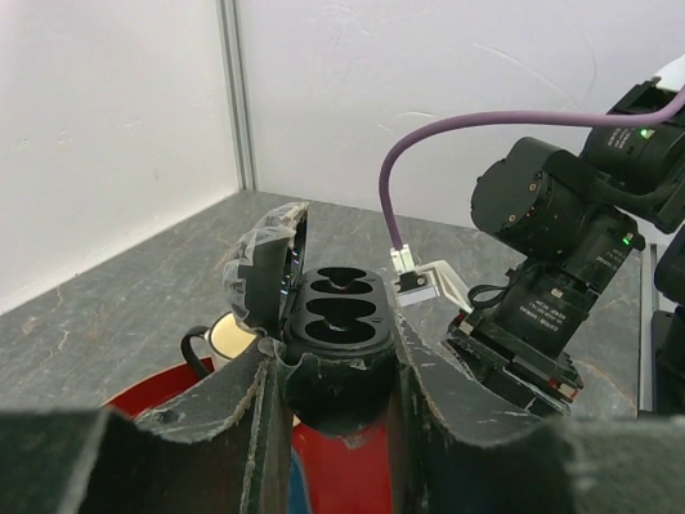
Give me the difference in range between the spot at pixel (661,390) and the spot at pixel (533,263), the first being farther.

Something like 0.119 meters.

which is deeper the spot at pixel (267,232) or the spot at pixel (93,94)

The spot at pixel (93,94) is more distant.

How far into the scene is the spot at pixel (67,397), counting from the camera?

0.493 meters from the camera.

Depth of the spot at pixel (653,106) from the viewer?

Its depth is about 0.330 meters.

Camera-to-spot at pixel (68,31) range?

Close to 0.666 meters.

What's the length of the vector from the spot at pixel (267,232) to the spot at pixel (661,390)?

~0.487 meters

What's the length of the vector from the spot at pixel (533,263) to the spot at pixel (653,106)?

Looks like 0.130 meters.

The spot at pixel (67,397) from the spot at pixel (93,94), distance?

About 0.439 meters.

